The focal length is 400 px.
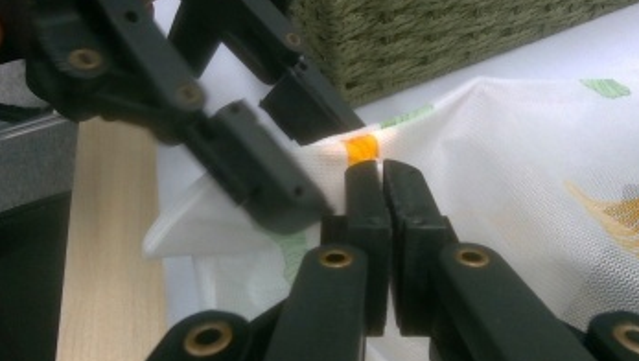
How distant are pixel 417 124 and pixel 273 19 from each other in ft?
0.174

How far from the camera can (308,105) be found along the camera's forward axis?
0.430 feet

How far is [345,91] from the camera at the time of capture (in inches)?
8.61

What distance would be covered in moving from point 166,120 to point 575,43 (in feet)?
0.832

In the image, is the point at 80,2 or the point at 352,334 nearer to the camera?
the point at 352,334

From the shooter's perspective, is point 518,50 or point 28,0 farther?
point 518,50

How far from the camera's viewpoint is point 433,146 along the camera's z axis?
0.127 m

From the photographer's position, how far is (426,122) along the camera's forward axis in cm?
11.8

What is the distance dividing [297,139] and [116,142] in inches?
6.72

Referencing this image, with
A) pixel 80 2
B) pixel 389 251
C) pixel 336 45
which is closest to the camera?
pixel 389 251

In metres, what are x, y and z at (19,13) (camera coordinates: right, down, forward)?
(-0.071, -0.040, 0.097)

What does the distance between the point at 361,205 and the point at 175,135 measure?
0.057 meters

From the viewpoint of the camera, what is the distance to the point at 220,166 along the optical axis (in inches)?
3.99

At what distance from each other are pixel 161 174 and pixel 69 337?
0.089m

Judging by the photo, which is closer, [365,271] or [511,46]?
[365,271]

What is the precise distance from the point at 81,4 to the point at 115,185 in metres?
0.164

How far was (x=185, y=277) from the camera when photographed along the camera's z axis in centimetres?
19.4

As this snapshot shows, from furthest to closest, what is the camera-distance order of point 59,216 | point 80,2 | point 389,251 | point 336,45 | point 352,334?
point 59,216, point 336,45, point 80,2, point 389,251, point 352,334

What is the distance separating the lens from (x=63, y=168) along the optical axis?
43.10 inches

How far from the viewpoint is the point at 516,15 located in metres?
0.222

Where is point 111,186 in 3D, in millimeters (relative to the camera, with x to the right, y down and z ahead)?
(-122, 4, 243)

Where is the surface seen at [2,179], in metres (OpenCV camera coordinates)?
(-0.833, -0.004, 1.099)

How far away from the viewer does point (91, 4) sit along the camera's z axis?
9.7 centimetres
